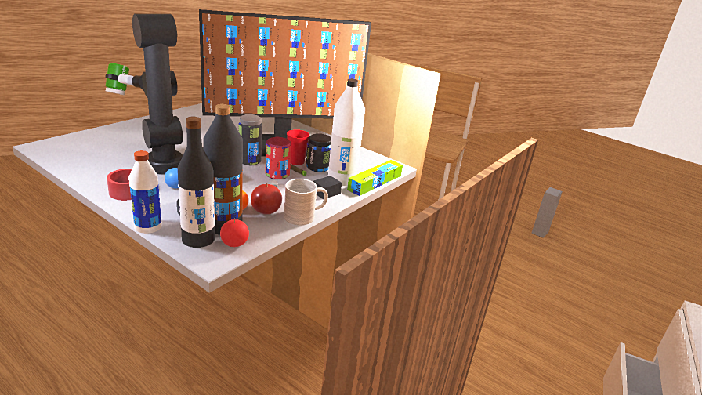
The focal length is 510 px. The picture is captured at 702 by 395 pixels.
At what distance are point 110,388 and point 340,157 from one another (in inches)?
49.15

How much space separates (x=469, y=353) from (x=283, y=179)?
884 mm

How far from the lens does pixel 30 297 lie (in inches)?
88.67

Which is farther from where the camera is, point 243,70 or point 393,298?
point 243,70

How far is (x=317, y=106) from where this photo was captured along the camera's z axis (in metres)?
1.700

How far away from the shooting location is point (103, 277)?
95.32 inches

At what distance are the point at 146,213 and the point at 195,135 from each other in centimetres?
25.0

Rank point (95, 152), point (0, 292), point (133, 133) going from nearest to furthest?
point (95, 152)
point (133, 133)
point (0, 292)

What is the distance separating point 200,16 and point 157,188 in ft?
1.942

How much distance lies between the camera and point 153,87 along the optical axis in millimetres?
1376

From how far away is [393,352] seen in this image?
3.680 ft

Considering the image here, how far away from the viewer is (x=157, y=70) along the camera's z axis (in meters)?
1.355

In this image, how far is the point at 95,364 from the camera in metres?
1.974

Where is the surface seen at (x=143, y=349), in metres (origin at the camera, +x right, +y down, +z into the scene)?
(-0.836, 0.612, 2.064)

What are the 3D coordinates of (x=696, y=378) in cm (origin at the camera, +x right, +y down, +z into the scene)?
(75.4, 39.6, 111.7)

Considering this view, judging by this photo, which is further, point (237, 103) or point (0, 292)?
point (0, 292)

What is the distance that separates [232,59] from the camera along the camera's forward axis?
1.568 metres
